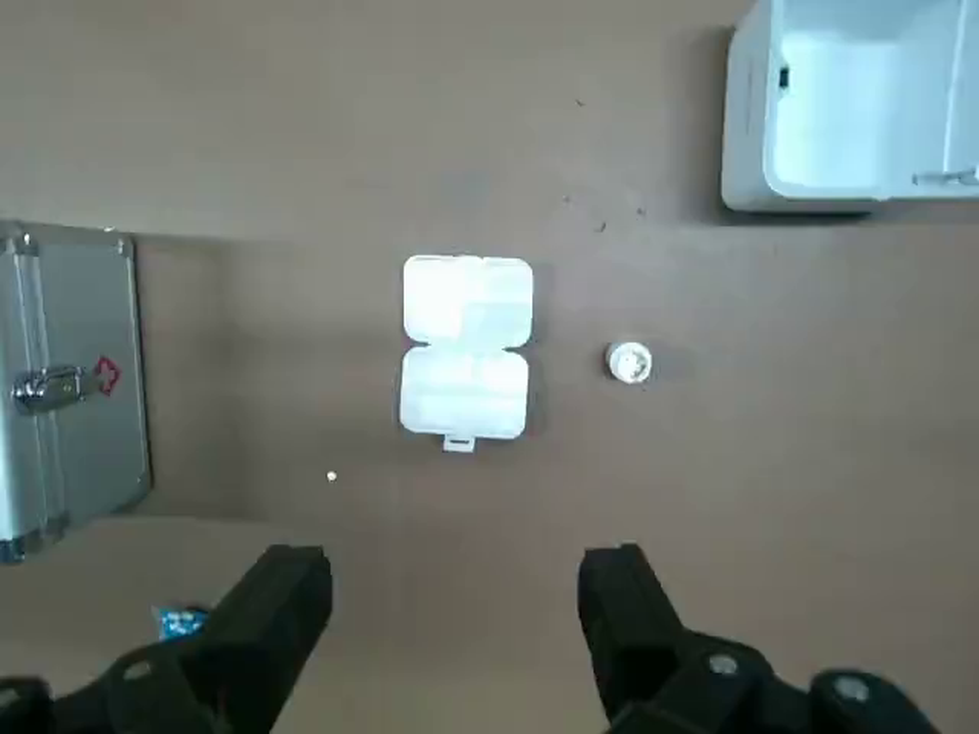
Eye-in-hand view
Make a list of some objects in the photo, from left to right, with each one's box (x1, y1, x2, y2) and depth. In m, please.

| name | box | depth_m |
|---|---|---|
| silver metal case | [0, 223, 150, 563] | 0.470 |
| blue wrapped candy | [154, 607, 208, 641] | 0.571 |
| white plastic bin | [399, 255, 534, 453] | 0.518 |
| white plastic bin | [722, 0, 979, 211] | 0.462 |

